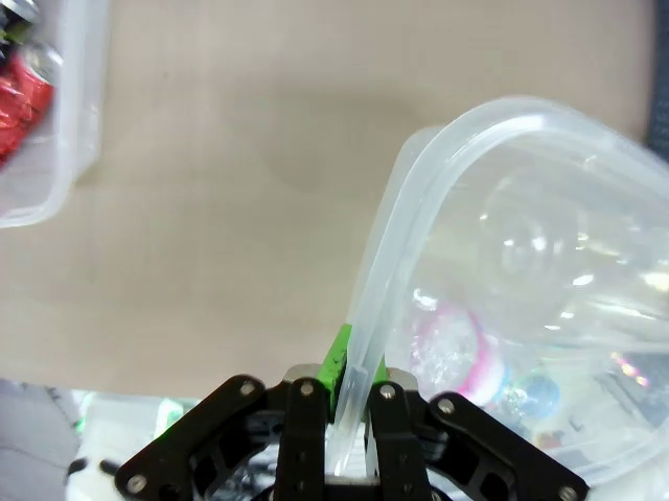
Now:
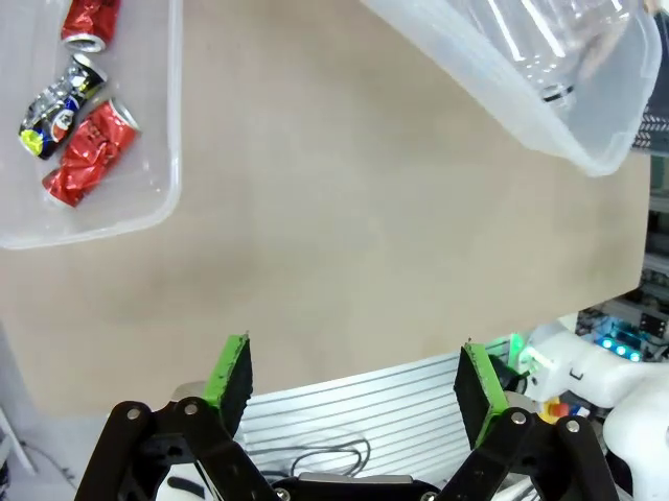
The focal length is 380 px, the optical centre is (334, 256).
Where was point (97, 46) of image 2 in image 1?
out of view
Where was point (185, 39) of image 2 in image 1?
out of view
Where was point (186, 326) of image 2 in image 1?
[120, 315]
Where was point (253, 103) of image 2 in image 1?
[214, 51]
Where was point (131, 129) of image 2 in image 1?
[50, 87]
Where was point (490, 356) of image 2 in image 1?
hidden
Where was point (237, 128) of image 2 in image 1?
[190, 84]
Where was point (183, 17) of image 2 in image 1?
out of view
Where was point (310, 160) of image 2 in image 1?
[284, 134]
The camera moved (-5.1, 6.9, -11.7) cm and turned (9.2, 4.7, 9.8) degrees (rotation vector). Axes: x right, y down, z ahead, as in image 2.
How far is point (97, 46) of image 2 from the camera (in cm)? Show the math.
In image 1: out of view, so can't triangulate
Depth by eye ~ 30.8 cm
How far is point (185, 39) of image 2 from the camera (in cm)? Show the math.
In image 1: out of view, so can't triangulate
Depth by eye ~ 35.1 cm
